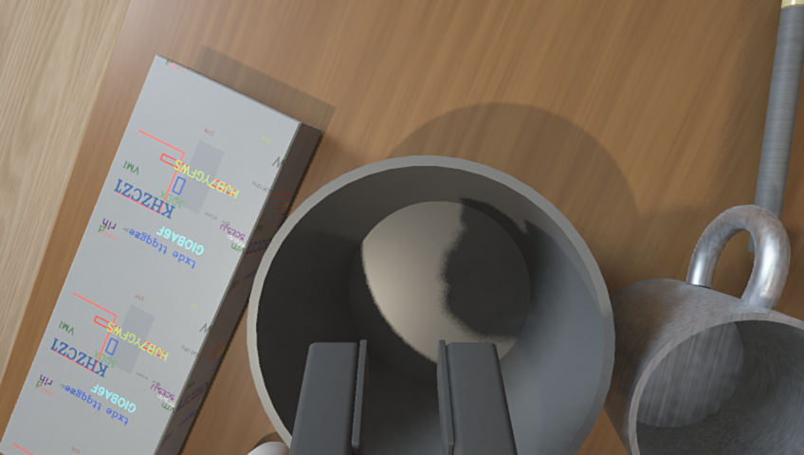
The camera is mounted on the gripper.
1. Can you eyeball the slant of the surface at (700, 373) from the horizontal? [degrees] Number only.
0
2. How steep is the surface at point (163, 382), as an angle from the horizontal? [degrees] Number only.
0
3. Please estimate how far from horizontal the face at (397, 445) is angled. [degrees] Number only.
83
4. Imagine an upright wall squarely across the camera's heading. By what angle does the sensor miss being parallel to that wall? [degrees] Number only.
82
